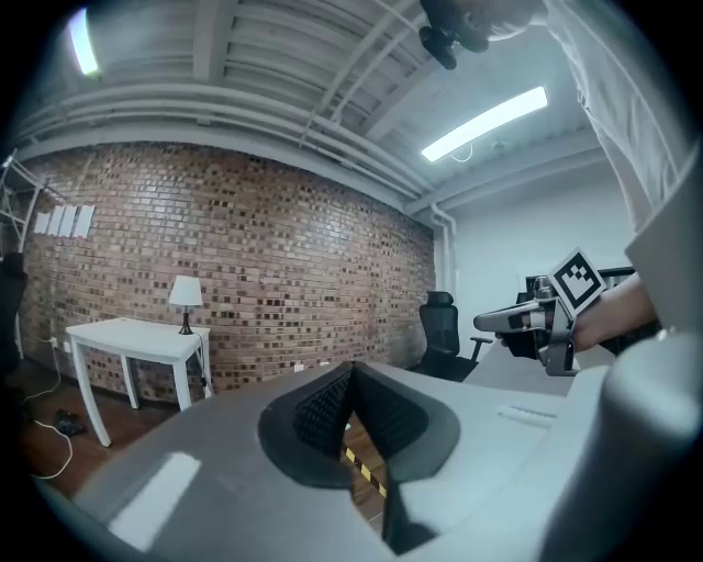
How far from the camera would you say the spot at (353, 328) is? 5.6 feet.
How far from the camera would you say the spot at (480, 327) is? 0.7 feet.
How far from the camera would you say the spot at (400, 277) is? 7.1 feet.
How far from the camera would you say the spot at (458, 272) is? 7.0 feet.
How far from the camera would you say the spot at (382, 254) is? 6.7 feet.
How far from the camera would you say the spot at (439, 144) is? 3.6 feet.
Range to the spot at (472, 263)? 6.8 feet.
